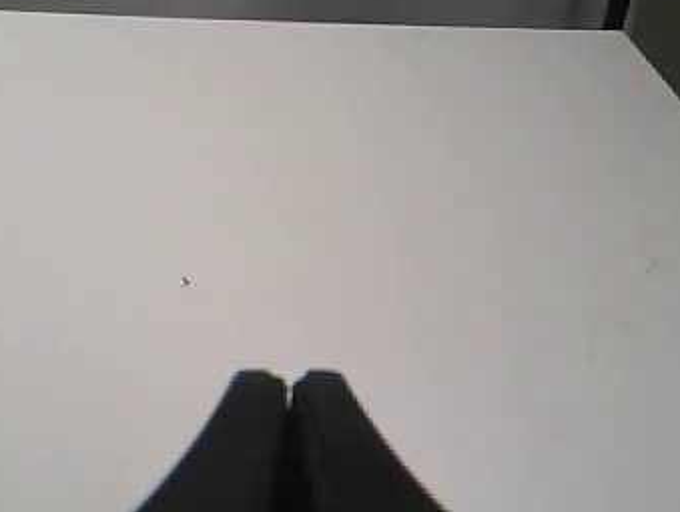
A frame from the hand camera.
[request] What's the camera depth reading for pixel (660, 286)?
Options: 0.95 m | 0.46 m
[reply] 0.46 m
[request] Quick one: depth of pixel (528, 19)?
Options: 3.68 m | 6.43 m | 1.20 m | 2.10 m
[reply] 1.20 m
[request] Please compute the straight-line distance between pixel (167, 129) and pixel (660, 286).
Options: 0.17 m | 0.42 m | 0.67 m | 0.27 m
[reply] 0.27 m
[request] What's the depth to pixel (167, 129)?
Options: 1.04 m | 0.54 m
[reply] 0.54 m
